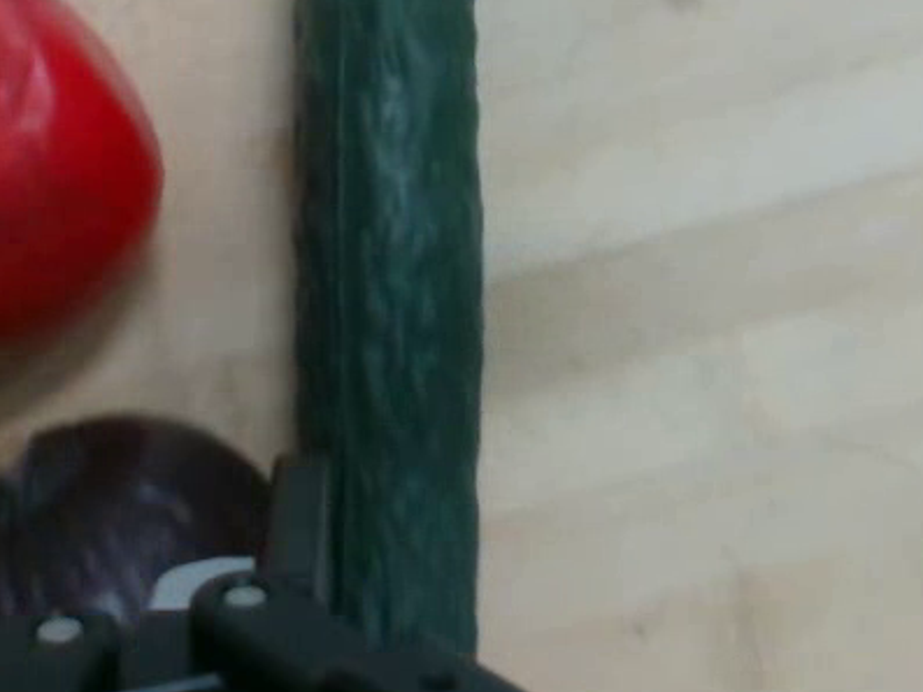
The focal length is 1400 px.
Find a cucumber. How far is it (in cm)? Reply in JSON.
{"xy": [387, 219], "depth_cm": 27.5}
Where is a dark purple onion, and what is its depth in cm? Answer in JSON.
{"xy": [63, 581], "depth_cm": 23.2}
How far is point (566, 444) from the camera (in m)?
0.304
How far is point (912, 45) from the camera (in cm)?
32.0
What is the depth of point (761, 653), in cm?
29.2
